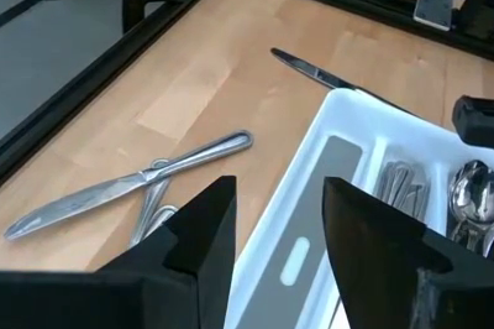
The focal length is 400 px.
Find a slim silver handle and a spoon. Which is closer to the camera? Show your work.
Slim silver handle: pixel (237, 141), depth ≈ 37.9 cm
Spoon: pixel (477, 202), depth ≈ 32.3 cm
Depths: 32.3 < 37.9
Closer: spoon
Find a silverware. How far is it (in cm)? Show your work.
Position in the image: (95, 196)
Opposite edges: (7, 230), (251, 135)
Size in the image = √((251 − 7)² + (230 − 135)²) = 262 px
Real size ≈ 21.6 cm
Depth = focal length × real size / size in the image = 400 × 21.6 / 262 = 33.0 cm
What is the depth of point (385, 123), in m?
0.375
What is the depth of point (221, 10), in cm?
54.4
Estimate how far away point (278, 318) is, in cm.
27.2
